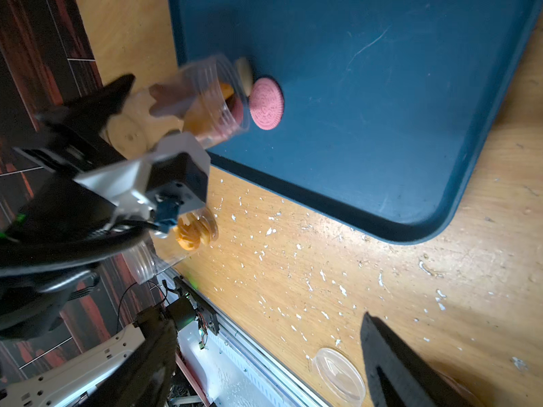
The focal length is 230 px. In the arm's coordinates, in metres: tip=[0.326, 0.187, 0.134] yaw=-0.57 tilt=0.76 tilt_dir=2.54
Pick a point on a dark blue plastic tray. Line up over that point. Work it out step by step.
Dark blue plastic tray: pixel (394, 75)
Going straight down, the gripper lands at: (379, 219)
Offset right in the picture ≈ -0.009 m (as if seen from straight overhead; perspective puts the point's pixel right of the landing spot)
Offset up in the picture ≈ 0.093 m
Picture right, in the arm's axes = (cos(yaw), sin(yaw)) = (cos(-0.57), sin(-0.57)) = (0.842, -0.540)
Picture up, in the arm's axes = (-sin(yaw), cos(yaw)) = (0.540, 0.842)
Move = offset right · picture right + offset up · picture up = -0.009 · (0.842, -0.540) + 0.093 · (0.540, 0.842) = (0.043, 0.083) m
New position = tip + move = (0.326, 0.187) + (0.043, 0.083) = (0.369, 0.270) m
Length of the move = √(0.043² + 0.083²) = 0.093 m
Lined up before moving (within 0.02 m)? 0.093 ≥ 0.02, so no
